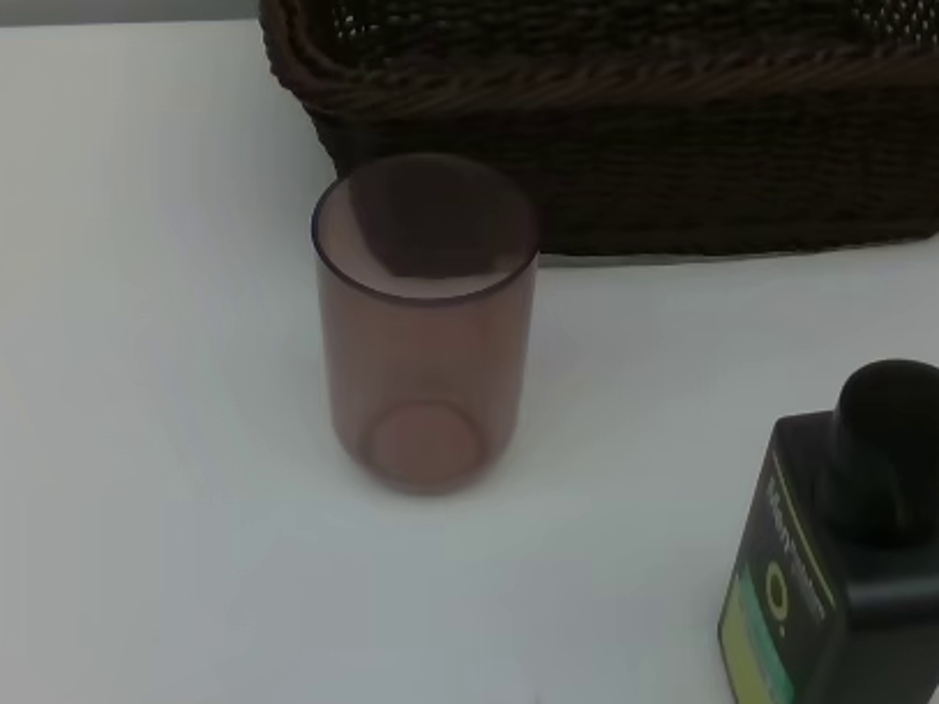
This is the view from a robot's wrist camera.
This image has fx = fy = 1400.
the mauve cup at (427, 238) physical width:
6.2 centimetres
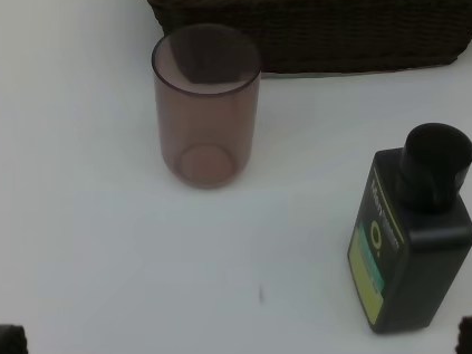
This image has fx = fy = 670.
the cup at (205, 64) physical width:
6.3 centimetres
